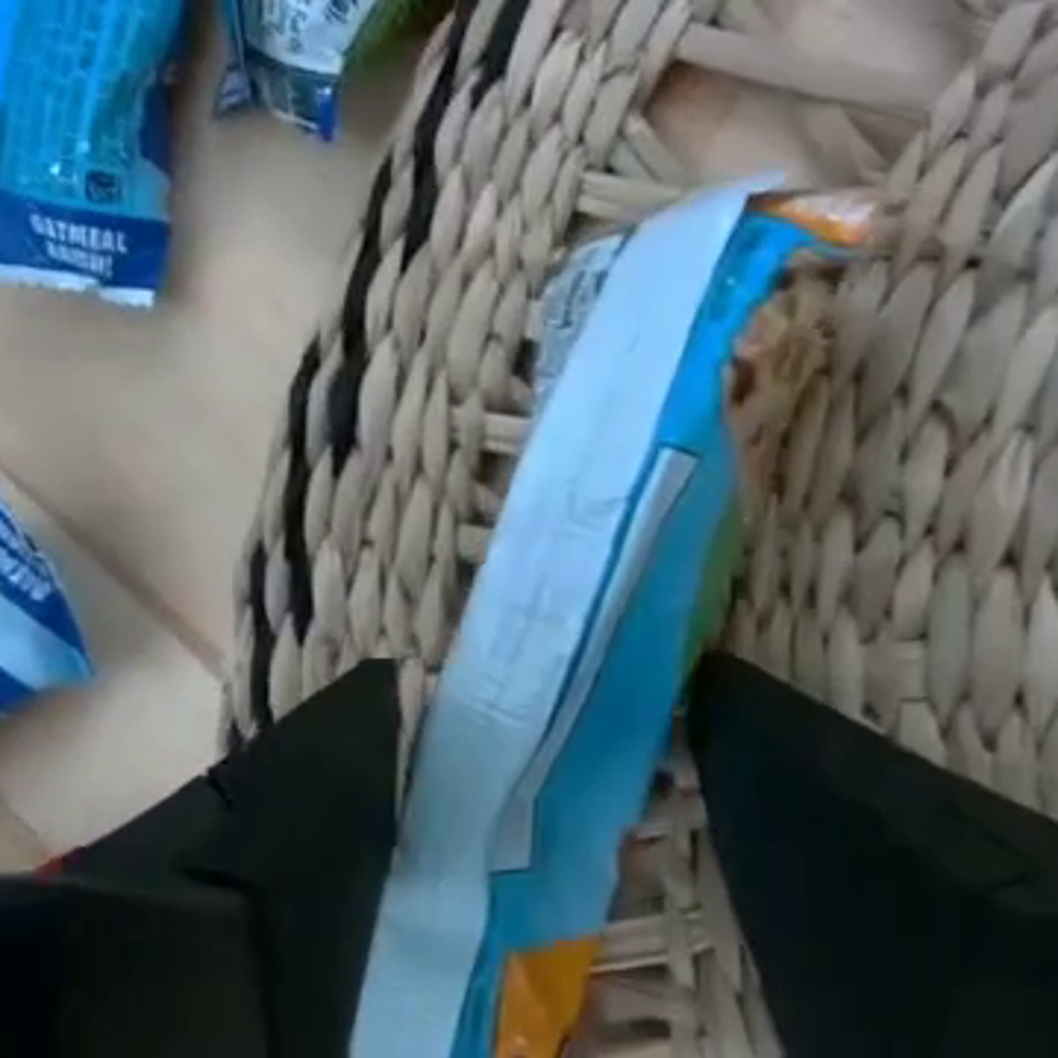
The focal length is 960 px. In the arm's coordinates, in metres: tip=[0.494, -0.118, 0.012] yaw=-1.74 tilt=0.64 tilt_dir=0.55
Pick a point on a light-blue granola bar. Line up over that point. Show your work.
Light-blue granola bar: at (609, 501)
Spot straight below the gripper: (556, 702)
Gap right in the picture ~ 0.014 m
Gap up in the picture ~ 0.020 m
Picture right, in the arm's axes = (cos(yaw), sin(yaw)) = (cos(-1.74), sin(-1.74)) = (-0.168, -0.986)
Picture up, in the arm's axes = (-sin(yaw), cos(yaw)) = (0.986, -0.168)
Move = gap right * picture right + gap up * picture up = 0.014 * (-0.168, -0.986) + 0.020 * (0.986, -0.168) = (0.017, -0.017) m
Target = tip + move = (0.494, -0.118) + (0.017, -0.017) = (0.511, -0.135) m
Distance to move = sqrt(0.017**2 + (-0.017)**2) = 0.024 m
Lined up before moving (within 0.02 m)? 0.024 >= 0.02, so no
